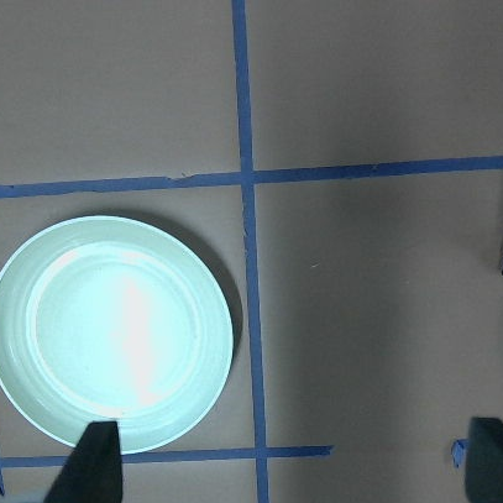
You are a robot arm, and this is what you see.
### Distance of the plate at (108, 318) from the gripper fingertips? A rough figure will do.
0.34m.

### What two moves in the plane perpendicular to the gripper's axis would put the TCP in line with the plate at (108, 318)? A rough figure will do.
Left 0.14m; down 0.05m.

